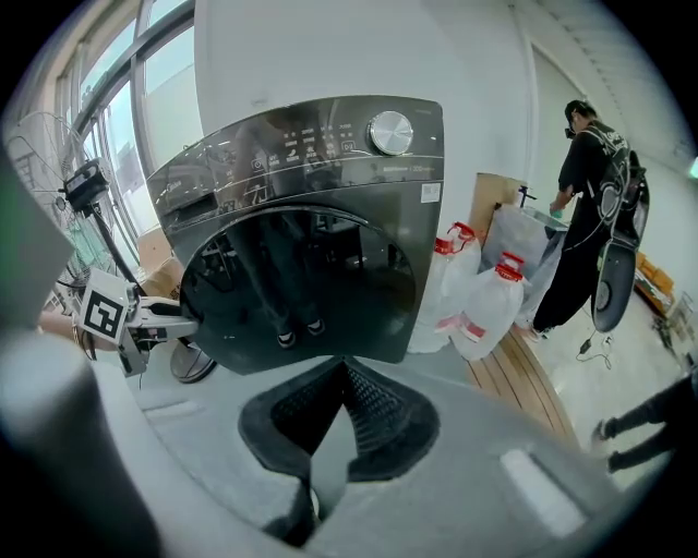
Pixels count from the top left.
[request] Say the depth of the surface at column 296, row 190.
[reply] 9.0 inches
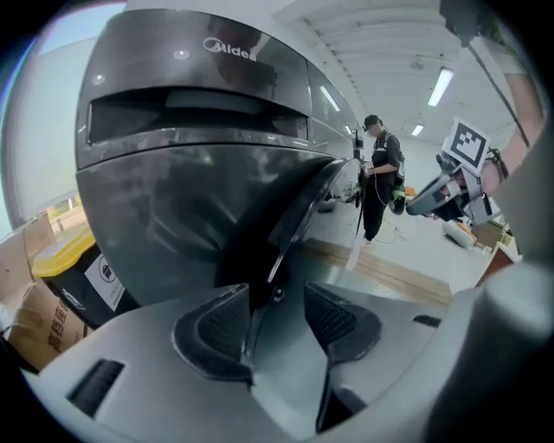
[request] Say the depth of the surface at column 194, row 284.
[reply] 3.7 inches
